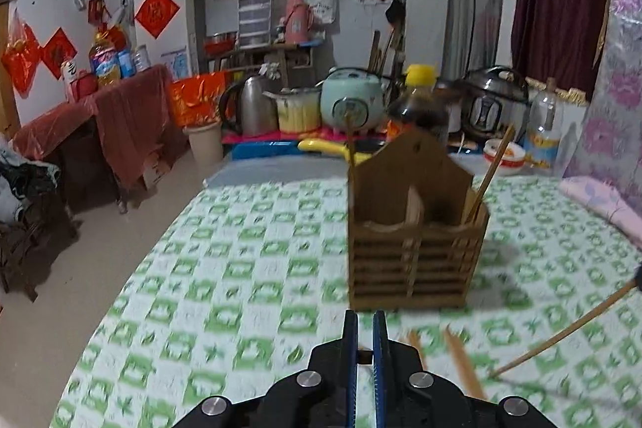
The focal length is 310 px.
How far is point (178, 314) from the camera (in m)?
0.326
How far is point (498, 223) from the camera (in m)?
0.536
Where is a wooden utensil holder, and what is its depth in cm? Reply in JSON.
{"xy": [416, 232], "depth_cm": 29.9}
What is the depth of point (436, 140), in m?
0.309
